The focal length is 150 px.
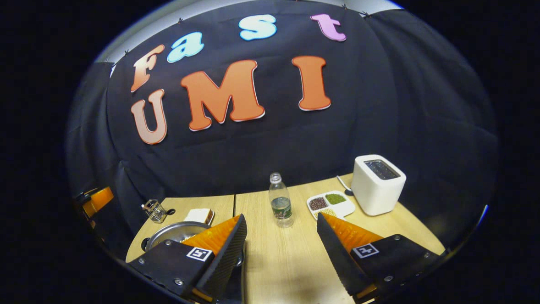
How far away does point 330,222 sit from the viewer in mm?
108

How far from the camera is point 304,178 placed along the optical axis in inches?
28.97

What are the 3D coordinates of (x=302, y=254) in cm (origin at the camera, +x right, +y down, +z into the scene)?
(8.1, 30.9, 29.3)

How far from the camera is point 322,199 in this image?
1.659ft

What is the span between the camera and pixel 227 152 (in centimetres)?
63.0

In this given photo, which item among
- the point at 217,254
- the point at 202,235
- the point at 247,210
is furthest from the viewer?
the point at 247,210

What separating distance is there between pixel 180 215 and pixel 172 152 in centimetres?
32.0

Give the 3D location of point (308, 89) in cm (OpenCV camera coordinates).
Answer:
(17.1, -32.2, 59.0)

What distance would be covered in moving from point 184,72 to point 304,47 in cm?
56.6

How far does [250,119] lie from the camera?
0.60 m

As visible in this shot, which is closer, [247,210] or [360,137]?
[247,210]

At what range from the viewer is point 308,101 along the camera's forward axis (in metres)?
0.61

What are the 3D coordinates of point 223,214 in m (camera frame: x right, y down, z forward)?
(-0.186, 0.274, 0.502)

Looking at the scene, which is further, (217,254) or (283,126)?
(283,126)

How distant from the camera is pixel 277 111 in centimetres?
61.3

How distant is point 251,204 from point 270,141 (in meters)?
0.32

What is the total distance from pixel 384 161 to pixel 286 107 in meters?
0.47

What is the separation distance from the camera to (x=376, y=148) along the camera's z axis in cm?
66.7

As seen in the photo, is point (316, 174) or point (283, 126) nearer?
point (283, 126)

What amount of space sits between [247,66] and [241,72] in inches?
1.56

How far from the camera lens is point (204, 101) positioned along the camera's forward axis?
0.53m

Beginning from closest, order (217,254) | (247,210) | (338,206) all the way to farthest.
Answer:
(217,254) → (338,206) → (247,210)

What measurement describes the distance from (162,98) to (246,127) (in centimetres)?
43.8
